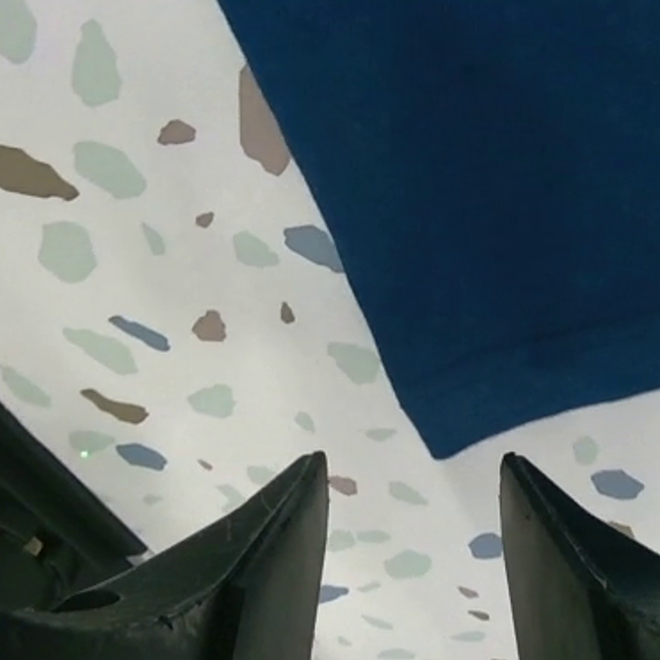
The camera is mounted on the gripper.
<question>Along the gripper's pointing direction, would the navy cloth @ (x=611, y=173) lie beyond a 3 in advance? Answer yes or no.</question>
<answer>No</answer>
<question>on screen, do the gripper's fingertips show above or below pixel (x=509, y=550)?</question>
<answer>Above</answer>
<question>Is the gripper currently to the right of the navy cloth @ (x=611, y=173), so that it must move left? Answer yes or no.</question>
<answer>No</answer>
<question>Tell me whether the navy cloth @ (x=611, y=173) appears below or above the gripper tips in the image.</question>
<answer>Above</answer>
